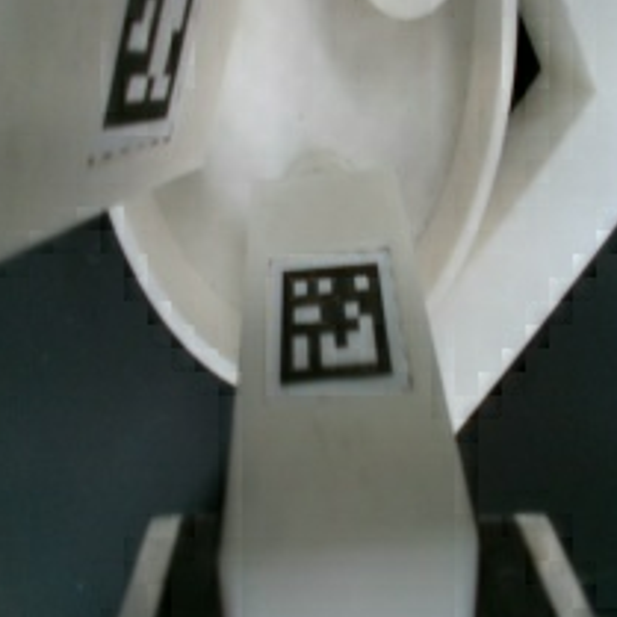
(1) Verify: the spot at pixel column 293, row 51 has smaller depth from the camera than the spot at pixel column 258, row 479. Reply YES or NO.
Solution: NO.
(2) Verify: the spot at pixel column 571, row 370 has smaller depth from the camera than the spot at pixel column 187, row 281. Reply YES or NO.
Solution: NO.
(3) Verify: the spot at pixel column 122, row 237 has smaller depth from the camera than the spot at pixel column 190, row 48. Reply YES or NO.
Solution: NO.
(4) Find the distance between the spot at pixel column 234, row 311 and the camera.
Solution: Looks like 0.131 metres.
